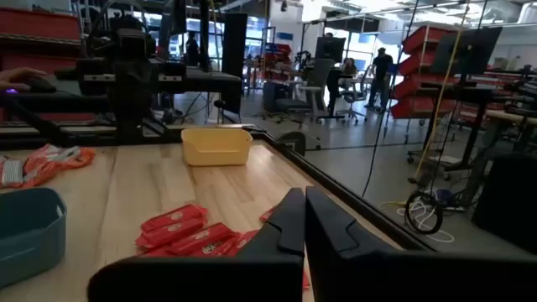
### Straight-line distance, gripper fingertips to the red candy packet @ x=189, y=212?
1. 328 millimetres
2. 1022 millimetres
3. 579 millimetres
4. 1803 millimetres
1.

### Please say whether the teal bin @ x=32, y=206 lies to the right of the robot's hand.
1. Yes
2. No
2.

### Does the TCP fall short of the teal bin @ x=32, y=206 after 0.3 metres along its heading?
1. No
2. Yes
1.

